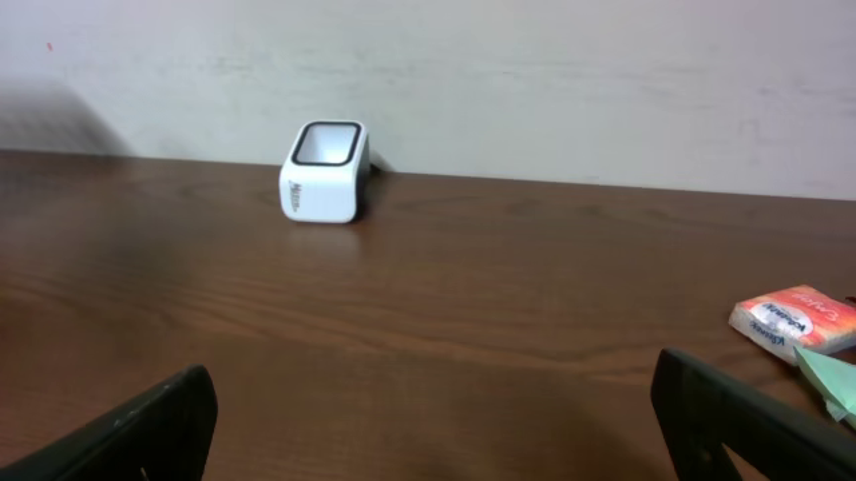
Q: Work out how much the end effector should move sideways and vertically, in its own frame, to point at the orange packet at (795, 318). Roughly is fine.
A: right: 29cm and down: 12cm
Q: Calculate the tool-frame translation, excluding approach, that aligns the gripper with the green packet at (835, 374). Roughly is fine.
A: right: 28cm and down: 13cm
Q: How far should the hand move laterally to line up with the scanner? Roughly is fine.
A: left: 11cm
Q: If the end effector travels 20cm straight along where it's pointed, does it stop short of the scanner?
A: yes
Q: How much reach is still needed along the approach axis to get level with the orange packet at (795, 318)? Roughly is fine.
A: 21cm
